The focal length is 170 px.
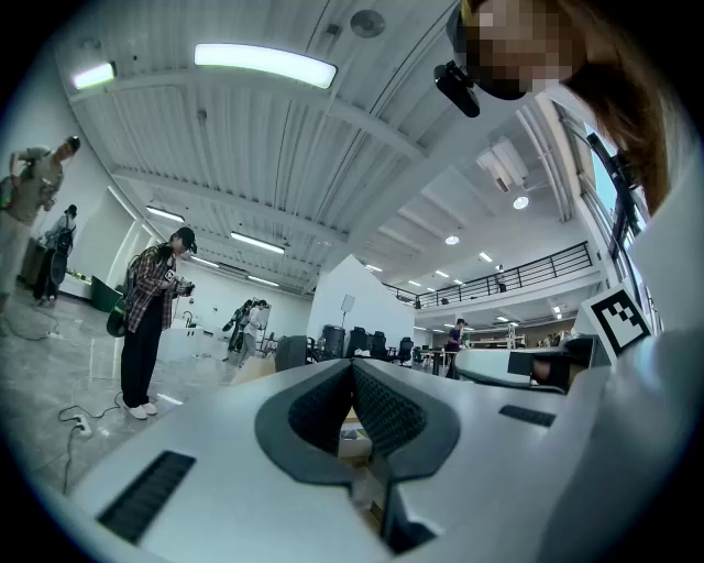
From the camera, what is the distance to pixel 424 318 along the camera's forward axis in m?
5.562

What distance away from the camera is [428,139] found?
1.338 meters

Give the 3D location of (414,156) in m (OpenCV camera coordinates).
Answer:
(0.634, -1.269, 1.401)

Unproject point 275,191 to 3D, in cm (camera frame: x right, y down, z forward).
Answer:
(-119.1, -139.5, 228.1)

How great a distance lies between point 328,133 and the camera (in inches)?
56.79

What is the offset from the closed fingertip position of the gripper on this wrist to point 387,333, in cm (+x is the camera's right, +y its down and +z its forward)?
(106.2, 152.6, 466.0)

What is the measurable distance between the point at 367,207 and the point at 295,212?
4.061ft

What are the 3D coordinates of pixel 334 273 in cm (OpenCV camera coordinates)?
(-45.2, -20.7, 440.5)

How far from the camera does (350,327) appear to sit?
4282mm

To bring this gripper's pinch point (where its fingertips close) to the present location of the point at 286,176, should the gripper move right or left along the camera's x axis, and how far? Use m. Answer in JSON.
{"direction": "left", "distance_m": 0.917}

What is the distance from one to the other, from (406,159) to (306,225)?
1.896 m

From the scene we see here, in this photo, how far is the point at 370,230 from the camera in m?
2.567

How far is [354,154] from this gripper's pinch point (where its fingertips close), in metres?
2.210

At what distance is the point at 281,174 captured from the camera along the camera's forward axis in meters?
1.977

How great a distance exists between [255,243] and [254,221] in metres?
0.451

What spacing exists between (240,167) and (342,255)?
2395 millimetres

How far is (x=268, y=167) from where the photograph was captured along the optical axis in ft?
6.104

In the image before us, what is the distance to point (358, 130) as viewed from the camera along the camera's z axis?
4.581ft

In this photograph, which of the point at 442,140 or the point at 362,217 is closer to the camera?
the point at 442,140

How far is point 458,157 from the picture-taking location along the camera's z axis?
119.7 centimetres

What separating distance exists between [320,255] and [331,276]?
24.76 inches

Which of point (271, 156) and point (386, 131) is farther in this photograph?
point (271, 156)

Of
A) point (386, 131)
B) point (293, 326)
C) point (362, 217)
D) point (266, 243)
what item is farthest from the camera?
point (293, 326)

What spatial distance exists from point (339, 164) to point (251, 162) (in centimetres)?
121.1

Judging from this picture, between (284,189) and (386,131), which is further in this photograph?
(284,189)

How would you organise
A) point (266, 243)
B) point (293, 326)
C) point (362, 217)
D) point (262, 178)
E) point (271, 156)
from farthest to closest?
1. point (293, 326)
2. point (266, 243)
3. point (362, 217)
4. point (262, 178)
5. point (271, 156)

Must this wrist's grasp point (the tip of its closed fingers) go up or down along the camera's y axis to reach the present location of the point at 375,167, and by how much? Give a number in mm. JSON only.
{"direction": "up", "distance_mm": 1467}
